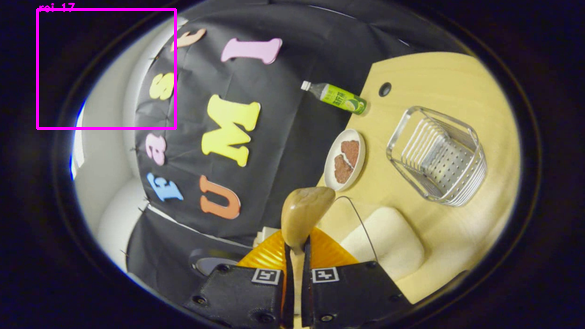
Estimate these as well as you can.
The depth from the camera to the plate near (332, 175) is 0.488 m.
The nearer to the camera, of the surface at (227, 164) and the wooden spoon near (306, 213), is the wooden spoon near (306, 213).
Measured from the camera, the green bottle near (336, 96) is 0.370 m away.
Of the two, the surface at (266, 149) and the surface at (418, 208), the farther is the surface at (266, 149).
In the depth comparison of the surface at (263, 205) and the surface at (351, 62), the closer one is the surface at (351, 62).
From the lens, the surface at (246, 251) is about 0.925 m away.
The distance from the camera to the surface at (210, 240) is 0.905 m.
